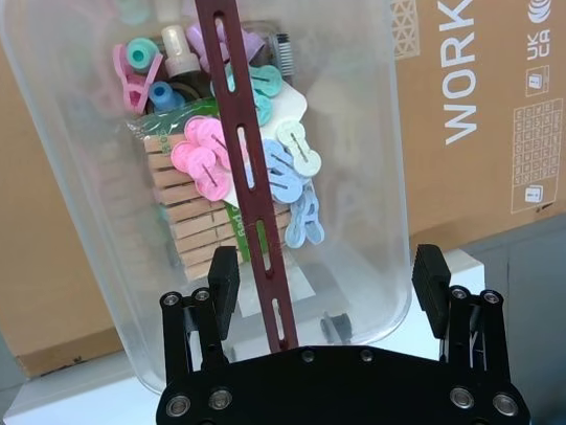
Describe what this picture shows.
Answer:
A black gripper is over a clear plastic bin holding pastel clips, a pack of wooden pegs and other small items, with a long dark red slotted bar across it and cardboard boxes around it.
Depth-wise, the point at (196, 419) or the point at (440, 3): which comes first?
Answer:
The closer one is the point at (196, 419).
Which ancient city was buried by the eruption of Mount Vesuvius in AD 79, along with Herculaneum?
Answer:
Pompeii
How far away does the point at (491, 39) sit from the point where this was shot? In inches, please.
Answer:
The depth is 16.0in.
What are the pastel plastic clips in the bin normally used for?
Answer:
They are normally used to hold things together or to pin laundry on a line.
Figure out whether the point at (483, 252) or the point at (312, 81) is nearer the camera.
Answer:
Should be the point at (312, 81).
Determine whether the point at (244, 154) is positioned farther from the camera than the point at (73, 65).
Answer:
no
